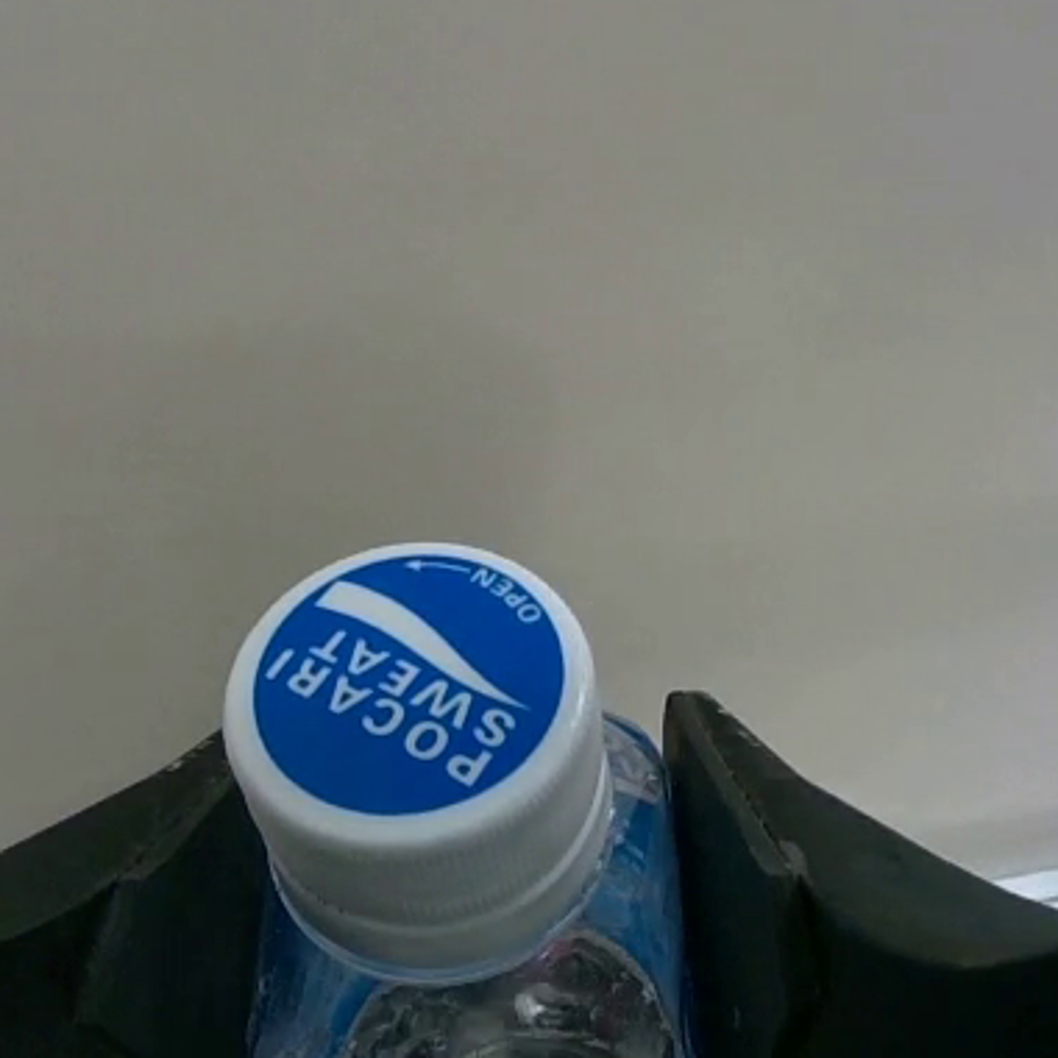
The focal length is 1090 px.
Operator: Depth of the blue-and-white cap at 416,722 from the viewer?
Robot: 94 mm
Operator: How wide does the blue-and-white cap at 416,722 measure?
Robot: 31 mm
